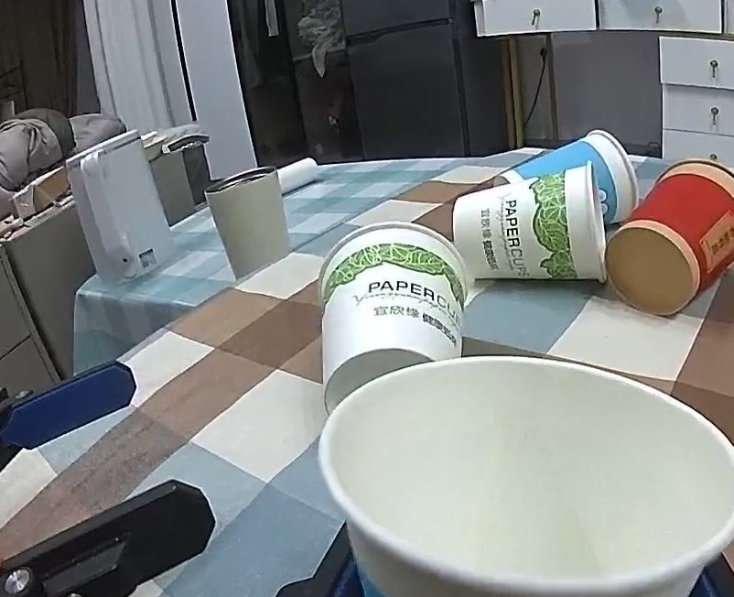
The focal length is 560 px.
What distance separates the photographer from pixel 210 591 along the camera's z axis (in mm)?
193

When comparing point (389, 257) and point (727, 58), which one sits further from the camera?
point (727, 58)

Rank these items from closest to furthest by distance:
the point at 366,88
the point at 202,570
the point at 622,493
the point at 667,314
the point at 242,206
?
the point at 622,493 → the point at 202,570 → the point at 667,314 → the point at 242,206 → the point at 366,88

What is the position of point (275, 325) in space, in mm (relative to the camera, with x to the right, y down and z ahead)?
(-63, 17, 381)

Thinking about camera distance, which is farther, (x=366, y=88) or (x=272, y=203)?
(x=366, y=88)

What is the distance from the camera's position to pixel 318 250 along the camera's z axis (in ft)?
1.615

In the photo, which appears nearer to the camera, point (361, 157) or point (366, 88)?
point (366, 88)

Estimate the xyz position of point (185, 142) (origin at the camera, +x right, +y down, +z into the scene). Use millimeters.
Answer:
(-529, -444, 1495)

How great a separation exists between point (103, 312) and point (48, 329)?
26.0 centimetres

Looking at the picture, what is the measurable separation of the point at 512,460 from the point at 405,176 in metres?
0.963

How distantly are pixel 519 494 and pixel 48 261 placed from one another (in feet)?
3.866

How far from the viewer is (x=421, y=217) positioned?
0.497 metres

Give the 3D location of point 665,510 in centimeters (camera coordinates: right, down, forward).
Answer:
(5.4, 3.9, 8.7)

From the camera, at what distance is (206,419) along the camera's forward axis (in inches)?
11.81

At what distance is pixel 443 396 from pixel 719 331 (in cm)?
23.4

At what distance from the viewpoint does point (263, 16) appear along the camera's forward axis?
2.854 m

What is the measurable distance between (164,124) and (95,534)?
4015 mm

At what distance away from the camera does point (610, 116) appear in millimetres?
2197

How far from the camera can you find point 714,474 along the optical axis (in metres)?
0.080

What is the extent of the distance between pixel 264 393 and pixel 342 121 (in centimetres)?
263.9

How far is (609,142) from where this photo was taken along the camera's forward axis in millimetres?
393

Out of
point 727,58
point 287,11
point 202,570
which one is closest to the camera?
point 202,570

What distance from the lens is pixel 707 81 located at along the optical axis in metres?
1.509
